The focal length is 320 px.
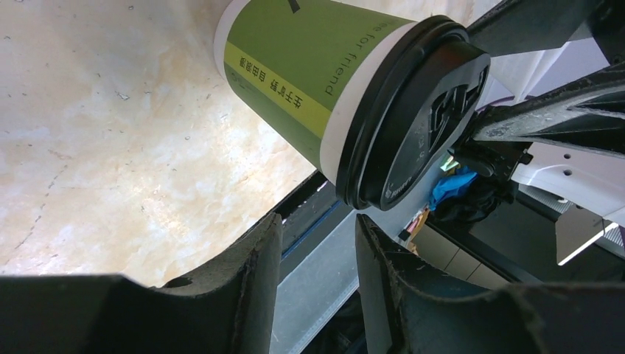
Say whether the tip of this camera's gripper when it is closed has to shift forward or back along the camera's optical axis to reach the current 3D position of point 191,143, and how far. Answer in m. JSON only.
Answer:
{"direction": "forward", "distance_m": 0.050}

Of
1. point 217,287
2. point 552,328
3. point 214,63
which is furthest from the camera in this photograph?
point 214,63

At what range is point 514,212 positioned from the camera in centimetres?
412.0

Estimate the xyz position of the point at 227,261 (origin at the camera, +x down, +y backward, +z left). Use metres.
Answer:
(0.023, -0.087, 0.025)

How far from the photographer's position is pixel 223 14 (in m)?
0.17

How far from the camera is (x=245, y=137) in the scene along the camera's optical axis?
0.23 meters

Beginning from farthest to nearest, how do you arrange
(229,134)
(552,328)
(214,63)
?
(229,134), (214,63), (552,328)

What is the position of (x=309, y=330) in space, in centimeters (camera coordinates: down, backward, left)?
(34.0, -70.6, 1.9)

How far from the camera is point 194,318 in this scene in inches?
1.92

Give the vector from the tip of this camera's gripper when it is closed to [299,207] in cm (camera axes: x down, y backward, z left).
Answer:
(1.5, -20.9, 2.0)

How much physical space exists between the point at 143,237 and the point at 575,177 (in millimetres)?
433

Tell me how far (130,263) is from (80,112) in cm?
11.8

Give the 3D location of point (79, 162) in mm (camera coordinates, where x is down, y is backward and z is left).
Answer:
(-7, -155, 117)

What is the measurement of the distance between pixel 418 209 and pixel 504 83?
0.50 meters

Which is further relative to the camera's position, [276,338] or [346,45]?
[276,338]

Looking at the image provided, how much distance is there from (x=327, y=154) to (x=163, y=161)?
0.12 meters

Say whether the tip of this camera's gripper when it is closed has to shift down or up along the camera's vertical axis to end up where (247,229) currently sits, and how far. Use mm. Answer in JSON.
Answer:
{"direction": "down", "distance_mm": 31}

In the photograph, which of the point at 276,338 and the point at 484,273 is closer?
the point at 276,338

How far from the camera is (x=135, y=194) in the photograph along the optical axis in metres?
0.19

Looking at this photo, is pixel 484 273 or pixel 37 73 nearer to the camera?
pixel 37 73

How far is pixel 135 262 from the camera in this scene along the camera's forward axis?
219 millimetres

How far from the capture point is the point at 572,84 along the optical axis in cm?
12.1

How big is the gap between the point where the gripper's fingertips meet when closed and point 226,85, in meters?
0.10

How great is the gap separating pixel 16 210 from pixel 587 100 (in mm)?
249

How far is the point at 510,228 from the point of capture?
4100 millimetres

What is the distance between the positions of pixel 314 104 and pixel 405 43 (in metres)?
0.04

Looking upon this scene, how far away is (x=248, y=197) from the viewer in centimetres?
27.6
